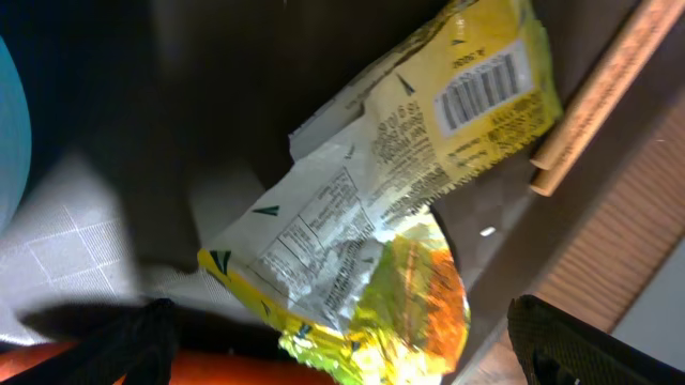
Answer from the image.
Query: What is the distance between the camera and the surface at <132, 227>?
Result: 9.9 centimetres
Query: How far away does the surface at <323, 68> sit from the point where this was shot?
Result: 10.0 centimetres
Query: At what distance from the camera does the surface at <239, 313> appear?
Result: 11.9 centimetres
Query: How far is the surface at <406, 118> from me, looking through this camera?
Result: 10.1 centimetres
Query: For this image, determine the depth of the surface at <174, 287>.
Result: 10.9 centimetres
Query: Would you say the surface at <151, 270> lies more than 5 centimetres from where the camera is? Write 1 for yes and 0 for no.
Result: 1
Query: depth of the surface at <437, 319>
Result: 11.7 centimetres
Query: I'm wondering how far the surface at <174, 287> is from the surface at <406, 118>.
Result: 8.8 centimetres
